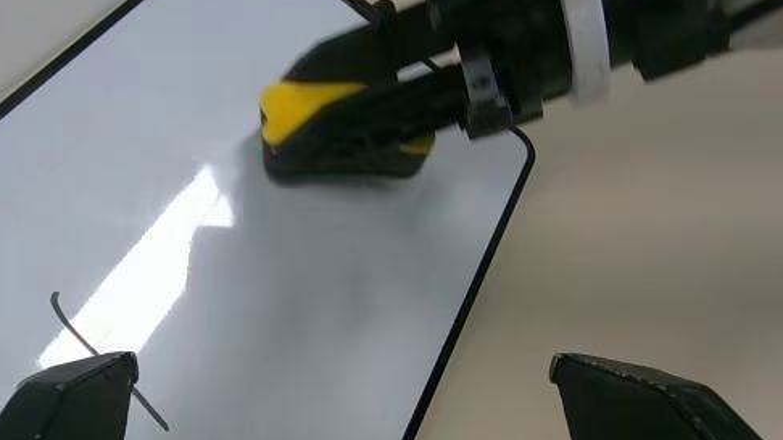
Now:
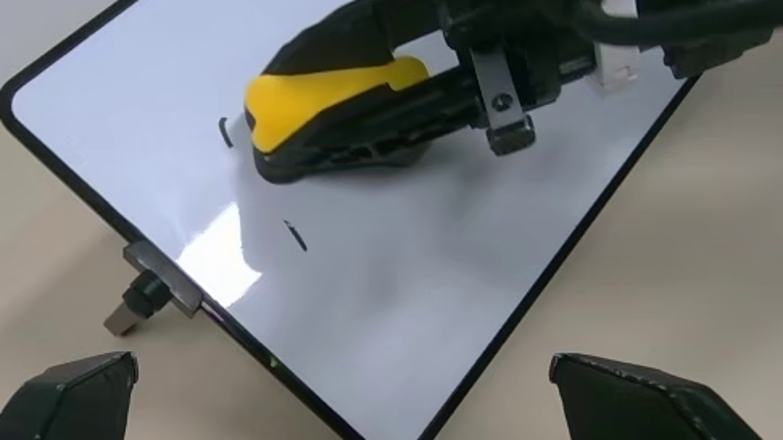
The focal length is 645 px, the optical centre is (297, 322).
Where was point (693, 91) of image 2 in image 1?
[528, 190]
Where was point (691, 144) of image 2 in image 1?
[537, 244]
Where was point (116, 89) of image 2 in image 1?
out of view
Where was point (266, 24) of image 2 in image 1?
[96, 181]
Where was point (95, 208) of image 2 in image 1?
out of view
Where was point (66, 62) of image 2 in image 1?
out of view
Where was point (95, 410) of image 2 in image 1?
on the gripper
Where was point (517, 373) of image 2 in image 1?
out of view
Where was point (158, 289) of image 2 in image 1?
out of view
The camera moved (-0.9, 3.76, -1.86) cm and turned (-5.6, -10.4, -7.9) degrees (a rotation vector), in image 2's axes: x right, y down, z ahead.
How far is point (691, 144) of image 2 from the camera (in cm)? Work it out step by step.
In image 1: (537, 244)
Lens distortion: small
Without the rotation = (537, 244) rotated by (5.6, 10.4, 7.9) degrees = (701, 215)
Disparity in y = 215 - 144 = 71 px
Pixels from centre = 215 - 322 = -107 px
Depth = (focal length * move down - pixels from centre * move ahead) / disparity = (645 * 3.76 - (-107) * (-1.86)) / 71 = (2425.2 - 199.02) / 71 = 2226.18 / 71 = 31.4 cm
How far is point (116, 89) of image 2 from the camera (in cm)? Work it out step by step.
In image 1: out of view, so can't triangulate
Depth by eye ~ 23.3 cm
